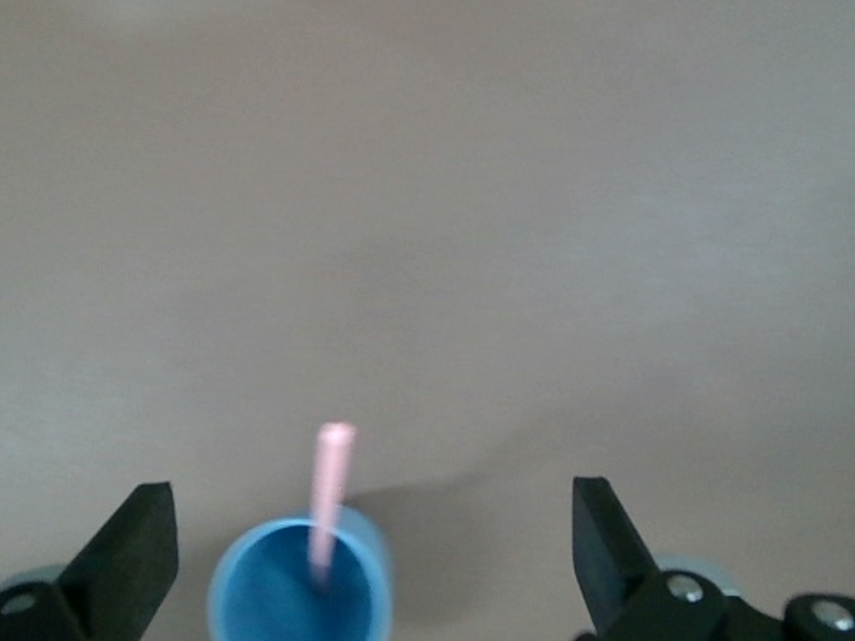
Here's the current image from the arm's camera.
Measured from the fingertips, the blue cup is 0.242 m away.
